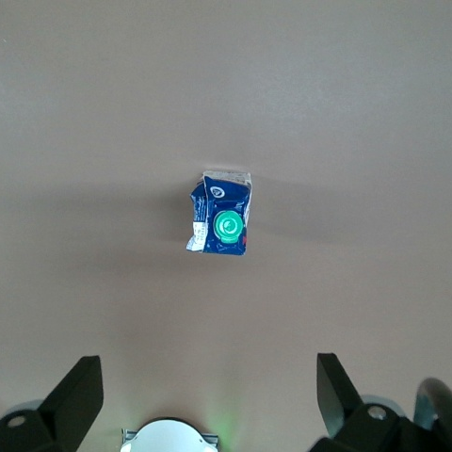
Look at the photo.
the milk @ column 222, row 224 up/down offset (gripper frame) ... up by 4 cm
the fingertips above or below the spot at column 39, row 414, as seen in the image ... above
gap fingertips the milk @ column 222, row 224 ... 24 cm
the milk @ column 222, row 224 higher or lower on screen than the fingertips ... higher
